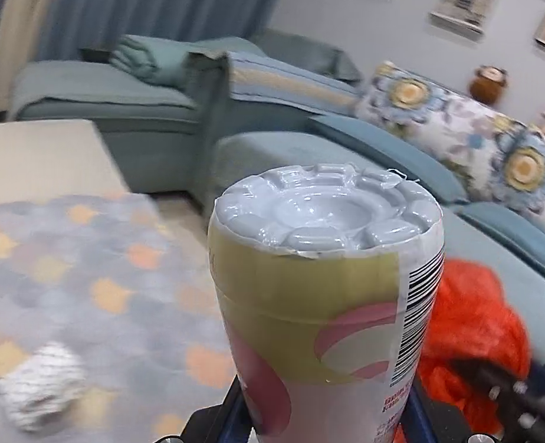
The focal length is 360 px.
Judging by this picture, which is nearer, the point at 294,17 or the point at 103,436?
the point at 103,436

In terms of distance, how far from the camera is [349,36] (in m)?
1.89

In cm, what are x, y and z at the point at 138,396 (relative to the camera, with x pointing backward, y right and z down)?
(-28.3, -12.6, 14.9)

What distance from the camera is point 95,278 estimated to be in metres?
0.40

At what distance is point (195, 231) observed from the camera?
1.34m

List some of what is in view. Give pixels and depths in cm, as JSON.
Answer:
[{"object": "bottle", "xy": [329, 343], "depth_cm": 6.5}, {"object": "table", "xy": [32, 273], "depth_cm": 37.0}]

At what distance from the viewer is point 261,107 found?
1.25 metres

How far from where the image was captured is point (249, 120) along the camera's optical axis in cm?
125.7

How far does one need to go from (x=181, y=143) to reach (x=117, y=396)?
1180 millimetres

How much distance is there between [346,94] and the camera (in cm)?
152.2

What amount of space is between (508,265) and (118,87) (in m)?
1.42

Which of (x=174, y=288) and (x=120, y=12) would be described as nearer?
(x=174, y=288)

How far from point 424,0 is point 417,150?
100.8 cm

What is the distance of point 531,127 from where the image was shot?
108.0 cm

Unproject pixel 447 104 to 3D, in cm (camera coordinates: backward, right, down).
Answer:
(-125.1, 65.3, -48.2)

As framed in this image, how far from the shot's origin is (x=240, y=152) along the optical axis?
3.859ft

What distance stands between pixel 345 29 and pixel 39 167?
184.0cm
